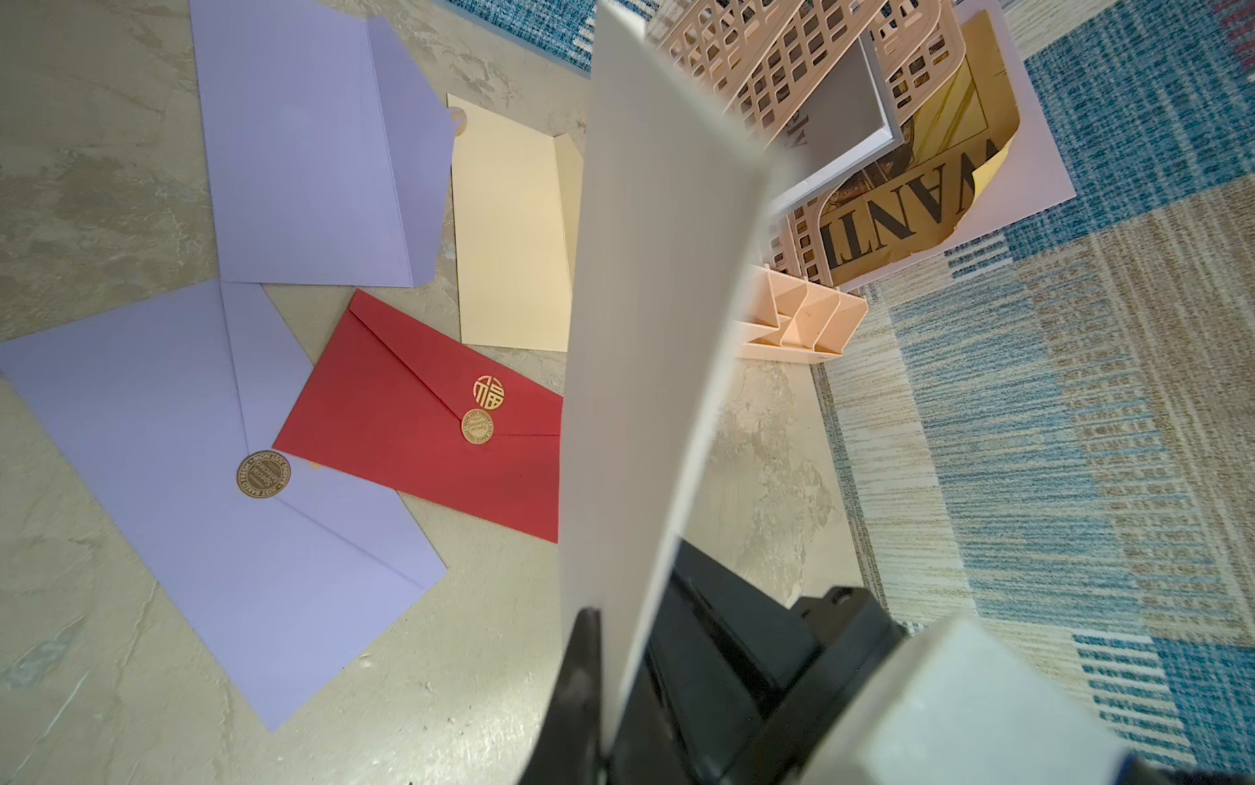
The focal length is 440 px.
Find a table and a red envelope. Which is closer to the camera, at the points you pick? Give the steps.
Table: at (102, 171), depth ≈ 23.9 cm
Red envelope: at (420, 420), depth ≈ 30.7 cm
Compare the depths: 23.9 < 30.7
Answer: table
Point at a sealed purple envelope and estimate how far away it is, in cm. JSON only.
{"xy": [170, 476], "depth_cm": 22.6}
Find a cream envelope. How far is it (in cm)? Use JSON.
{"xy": [508, 224], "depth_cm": 39.2}
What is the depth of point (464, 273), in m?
0.354
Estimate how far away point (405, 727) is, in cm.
26.1
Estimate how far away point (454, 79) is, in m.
0.395
